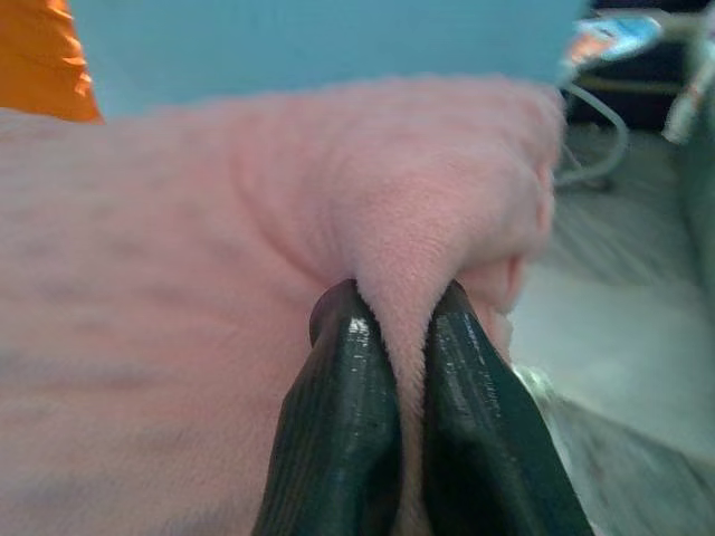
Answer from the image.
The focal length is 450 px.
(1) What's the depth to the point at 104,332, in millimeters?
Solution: about 107 mm
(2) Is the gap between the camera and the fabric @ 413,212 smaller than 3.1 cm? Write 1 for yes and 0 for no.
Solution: 0
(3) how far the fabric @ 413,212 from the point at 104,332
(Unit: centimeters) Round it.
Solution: about 8 cm
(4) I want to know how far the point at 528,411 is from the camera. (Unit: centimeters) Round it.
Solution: about 6 cm
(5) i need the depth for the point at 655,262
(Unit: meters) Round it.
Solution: about 0.99 m
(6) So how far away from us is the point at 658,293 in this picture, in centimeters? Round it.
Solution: about 92 cm
